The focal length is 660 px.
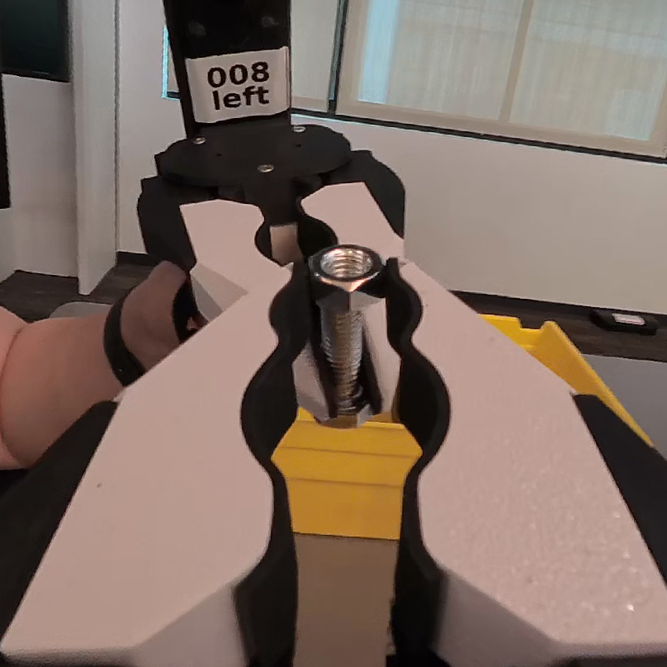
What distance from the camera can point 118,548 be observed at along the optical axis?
74 millimetres

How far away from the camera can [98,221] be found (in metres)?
2.737

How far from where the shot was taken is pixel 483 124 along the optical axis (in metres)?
2.917

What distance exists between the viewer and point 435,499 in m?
0.079

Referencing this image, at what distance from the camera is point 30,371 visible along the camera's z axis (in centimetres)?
43.3

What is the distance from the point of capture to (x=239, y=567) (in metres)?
0.072

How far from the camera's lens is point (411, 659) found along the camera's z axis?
0.380 metres

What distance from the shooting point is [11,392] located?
1.432ft

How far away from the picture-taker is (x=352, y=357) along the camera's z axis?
157 millimetres
